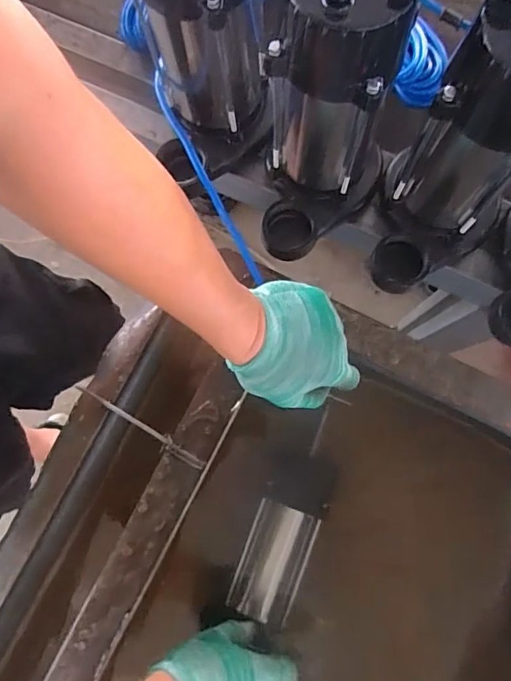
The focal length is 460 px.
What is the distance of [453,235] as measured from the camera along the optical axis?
442 mm

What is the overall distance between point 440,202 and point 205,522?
49.1cm

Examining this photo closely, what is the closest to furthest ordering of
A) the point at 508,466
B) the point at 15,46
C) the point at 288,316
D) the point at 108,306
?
1. the point at 15,46
2. the point at 288,316
3. the point at 508,466
4. the point at 108,306

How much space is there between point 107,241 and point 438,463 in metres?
0.492

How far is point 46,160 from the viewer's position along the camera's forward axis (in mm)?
204

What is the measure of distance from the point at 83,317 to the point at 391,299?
487 mm

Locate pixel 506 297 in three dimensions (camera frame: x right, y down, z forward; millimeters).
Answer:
(242, -41, 436)

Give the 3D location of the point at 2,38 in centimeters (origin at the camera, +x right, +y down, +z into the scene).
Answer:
(-9.4, -11.3, 17.4)

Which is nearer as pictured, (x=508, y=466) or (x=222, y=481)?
(x=508, y=466)

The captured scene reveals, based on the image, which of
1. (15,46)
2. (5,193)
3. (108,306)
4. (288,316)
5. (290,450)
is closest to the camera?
(15,46)

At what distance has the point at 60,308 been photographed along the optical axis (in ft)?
2.070

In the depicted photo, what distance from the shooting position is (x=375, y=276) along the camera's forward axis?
1.530ft

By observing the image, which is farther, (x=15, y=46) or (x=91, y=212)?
(x=91, y=212)

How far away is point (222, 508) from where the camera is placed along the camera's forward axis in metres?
0.632

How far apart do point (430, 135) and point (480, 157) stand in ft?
0.172

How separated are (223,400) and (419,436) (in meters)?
0.272

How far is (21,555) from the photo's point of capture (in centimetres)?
46.9

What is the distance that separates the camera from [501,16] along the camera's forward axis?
264 mm

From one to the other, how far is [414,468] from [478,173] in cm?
36.0

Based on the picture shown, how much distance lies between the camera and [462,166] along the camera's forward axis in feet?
1.347

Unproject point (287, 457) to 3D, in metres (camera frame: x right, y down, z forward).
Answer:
(0.044, 0.156, 0.623)

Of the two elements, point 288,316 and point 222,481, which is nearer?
point 288,316

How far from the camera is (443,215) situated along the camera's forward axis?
1.422ft
